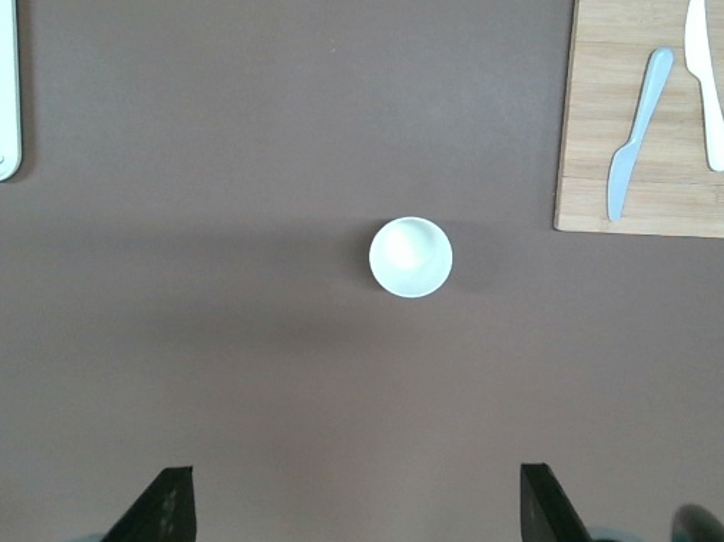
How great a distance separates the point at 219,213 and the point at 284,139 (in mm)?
105

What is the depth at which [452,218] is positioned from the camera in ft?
1.921

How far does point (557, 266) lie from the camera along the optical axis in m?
0.587

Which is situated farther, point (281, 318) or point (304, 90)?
point (281, 318)

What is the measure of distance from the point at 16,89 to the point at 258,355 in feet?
1.217

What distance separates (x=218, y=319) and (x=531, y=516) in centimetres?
52.9

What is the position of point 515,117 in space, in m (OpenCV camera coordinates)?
(0.158, -0.158, 0.561)

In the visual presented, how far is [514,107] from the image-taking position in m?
0.559

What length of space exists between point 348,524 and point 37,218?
1.617ft

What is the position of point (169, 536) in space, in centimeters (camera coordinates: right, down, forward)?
(-4.6, 6.4, 13.5)

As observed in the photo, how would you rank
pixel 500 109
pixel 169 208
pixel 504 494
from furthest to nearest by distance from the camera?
1. pixel 504 494
2. pixel 169 208
3. pixel 500 109

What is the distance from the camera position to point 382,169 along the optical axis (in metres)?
0.581

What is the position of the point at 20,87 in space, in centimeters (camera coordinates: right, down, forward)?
(-35.2, -18.9, 58.8)

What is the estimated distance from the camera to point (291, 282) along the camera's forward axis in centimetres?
61.0

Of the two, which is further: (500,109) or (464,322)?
(464,322)

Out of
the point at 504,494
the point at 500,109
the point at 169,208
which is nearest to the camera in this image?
the point at 500,109

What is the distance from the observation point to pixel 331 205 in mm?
591

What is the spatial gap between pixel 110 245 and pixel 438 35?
0.412 m

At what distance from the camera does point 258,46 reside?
0.565m

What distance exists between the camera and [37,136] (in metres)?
0.597

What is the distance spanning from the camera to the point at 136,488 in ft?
2.196

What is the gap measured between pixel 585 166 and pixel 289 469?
1.554 ft
